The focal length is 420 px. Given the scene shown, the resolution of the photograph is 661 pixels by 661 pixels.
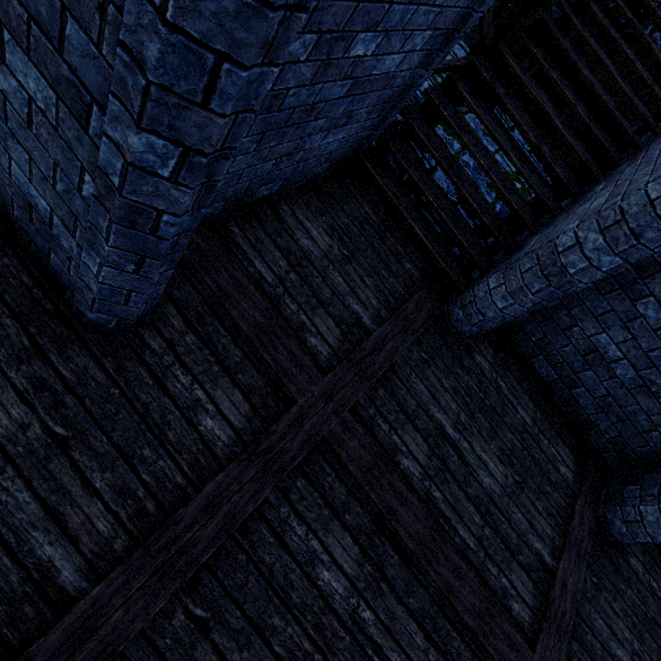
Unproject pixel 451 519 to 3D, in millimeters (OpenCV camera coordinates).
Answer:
(1073, 1695, 3813)

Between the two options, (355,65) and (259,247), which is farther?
(259,247)

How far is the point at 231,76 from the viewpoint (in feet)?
4.19

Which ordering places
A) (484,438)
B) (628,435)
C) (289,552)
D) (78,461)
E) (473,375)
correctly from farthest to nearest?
(628,435), (473,375), (484,438), (289,552), (78,461)

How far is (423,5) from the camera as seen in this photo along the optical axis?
114 inches

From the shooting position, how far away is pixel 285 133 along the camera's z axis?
3.16 meters

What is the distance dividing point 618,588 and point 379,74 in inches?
227

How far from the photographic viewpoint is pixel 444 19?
10.9 ft

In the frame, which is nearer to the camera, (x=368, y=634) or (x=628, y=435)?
(x=368, y=634)

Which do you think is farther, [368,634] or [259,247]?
[259,247]

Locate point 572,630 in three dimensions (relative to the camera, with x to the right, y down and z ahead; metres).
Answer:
(2.29, 2.86, 4.11)

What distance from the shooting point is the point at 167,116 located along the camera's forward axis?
138 centimetres

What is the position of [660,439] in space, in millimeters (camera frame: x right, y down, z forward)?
(3753, 1246, 4963)

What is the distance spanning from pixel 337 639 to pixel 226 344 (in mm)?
2193

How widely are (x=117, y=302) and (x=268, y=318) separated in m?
1.31

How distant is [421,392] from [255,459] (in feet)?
6.33

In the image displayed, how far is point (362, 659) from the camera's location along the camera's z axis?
2.89 metres

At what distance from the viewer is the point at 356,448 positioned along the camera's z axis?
351 centimetres

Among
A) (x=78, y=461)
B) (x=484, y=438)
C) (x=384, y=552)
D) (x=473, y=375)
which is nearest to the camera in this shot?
(x=78, y=461)

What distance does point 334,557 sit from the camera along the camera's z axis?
121 inches

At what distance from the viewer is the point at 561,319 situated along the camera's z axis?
4963mm

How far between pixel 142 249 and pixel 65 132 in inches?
22.1

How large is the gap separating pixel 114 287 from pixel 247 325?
4.02ft
